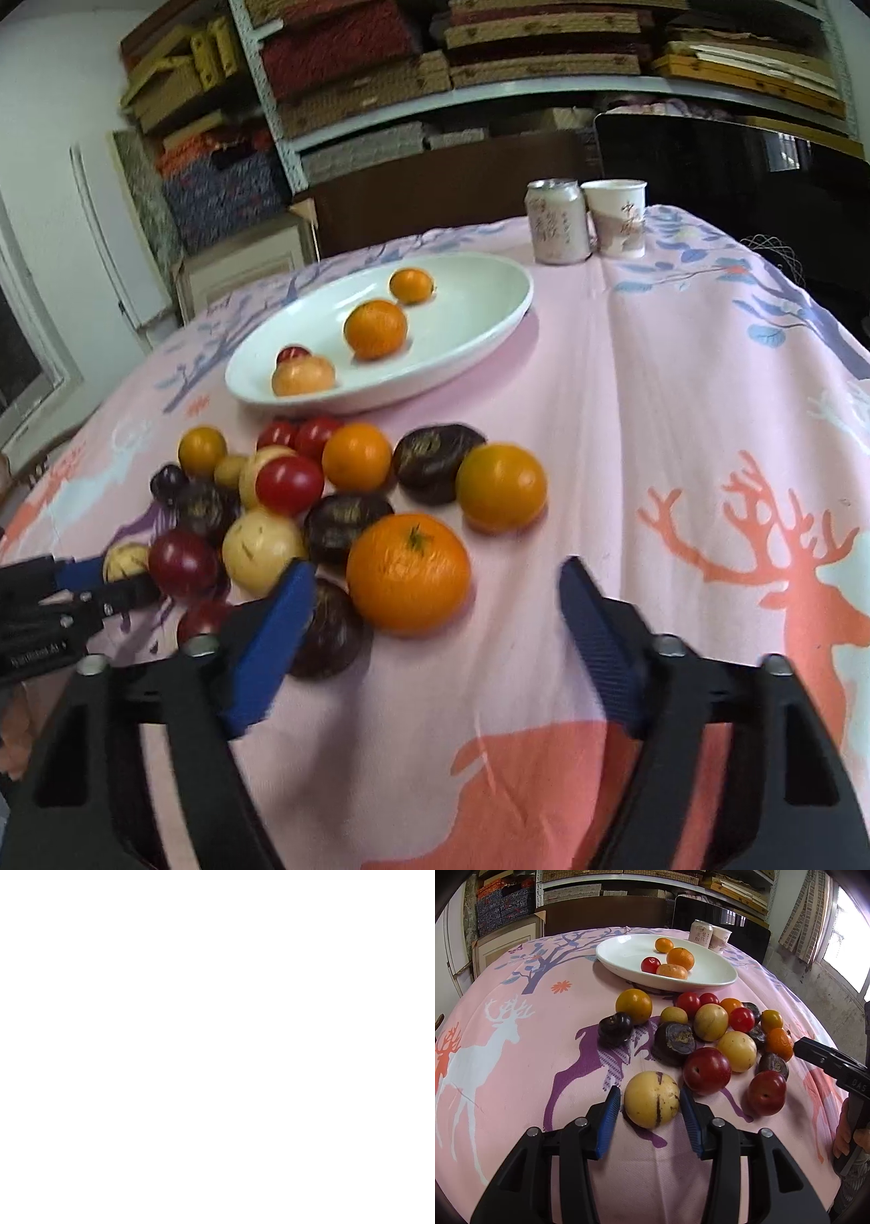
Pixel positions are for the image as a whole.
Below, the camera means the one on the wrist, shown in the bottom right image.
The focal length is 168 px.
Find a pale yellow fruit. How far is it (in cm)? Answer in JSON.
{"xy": [651, 1099], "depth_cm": 10.0}
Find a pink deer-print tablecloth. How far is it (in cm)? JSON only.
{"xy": [516, 1006], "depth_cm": 17.6}
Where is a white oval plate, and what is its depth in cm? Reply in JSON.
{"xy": [625, 949], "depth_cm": 30.0}
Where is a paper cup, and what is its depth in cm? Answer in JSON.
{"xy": [720, 938], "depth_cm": 39.3}
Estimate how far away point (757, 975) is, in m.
0.344
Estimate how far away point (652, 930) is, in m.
0.476
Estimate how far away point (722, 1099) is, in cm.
13.6
